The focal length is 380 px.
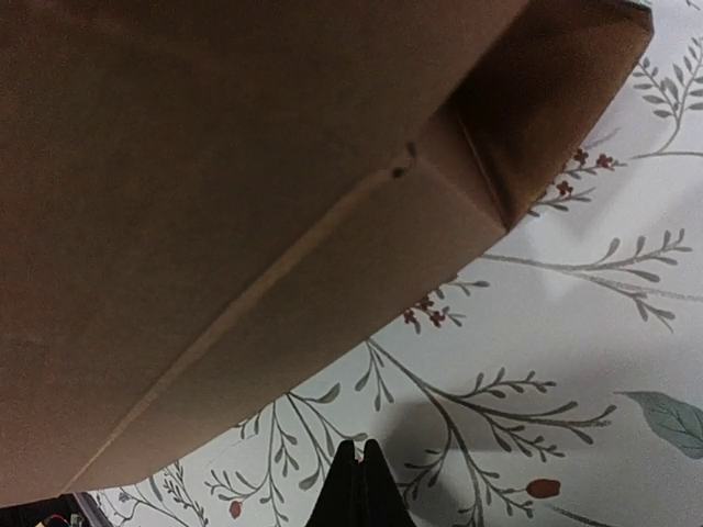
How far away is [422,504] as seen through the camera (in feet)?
0.225

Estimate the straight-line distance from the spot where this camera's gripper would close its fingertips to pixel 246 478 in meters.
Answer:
0.068

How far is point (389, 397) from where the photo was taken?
0.102m

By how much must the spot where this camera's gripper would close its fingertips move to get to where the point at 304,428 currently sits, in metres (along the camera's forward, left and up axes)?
(0.025, 0.018, -0.004)

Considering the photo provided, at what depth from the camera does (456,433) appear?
3.47 inches

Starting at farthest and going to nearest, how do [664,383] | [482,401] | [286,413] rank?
[286,413]
[482,401]
[664,383]

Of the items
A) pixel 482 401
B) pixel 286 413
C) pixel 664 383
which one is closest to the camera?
pixel 664 383

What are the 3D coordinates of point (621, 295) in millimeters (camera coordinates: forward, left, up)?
(71, -62, -8)

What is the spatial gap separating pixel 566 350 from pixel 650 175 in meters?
0.048

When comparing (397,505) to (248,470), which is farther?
(248,470)

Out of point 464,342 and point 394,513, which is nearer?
point 394,513

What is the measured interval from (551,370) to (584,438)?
19 mm

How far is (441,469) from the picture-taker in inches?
3.46

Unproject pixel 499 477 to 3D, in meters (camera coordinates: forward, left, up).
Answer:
(0.078, -0.037, -0.054)

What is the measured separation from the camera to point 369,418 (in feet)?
0.343

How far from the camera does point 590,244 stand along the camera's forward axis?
78mm

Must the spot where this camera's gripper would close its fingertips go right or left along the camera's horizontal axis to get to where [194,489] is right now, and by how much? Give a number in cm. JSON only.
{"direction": "left", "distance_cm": 8.0}

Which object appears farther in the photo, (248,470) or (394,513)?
(248,470)

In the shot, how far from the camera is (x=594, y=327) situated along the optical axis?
73mm

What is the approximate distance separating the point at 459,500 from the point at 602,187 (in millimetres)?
88

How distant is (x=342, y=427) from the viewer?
110 mm

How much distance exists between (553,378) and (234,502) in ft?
0.447

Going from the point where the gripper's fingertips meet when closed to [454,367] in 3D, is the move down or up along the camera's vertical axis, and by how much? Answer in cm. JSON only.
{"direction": "up", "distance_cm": 2.5}

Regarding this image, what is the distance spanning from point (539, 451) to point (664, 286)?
4.9cm

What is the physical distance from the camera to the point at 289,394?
4.95 inches

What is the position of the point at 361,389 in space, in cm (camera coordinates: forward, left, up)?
(10.9, -0.3, -3.8)

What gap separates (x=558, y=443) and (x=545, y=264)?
0.143 feet
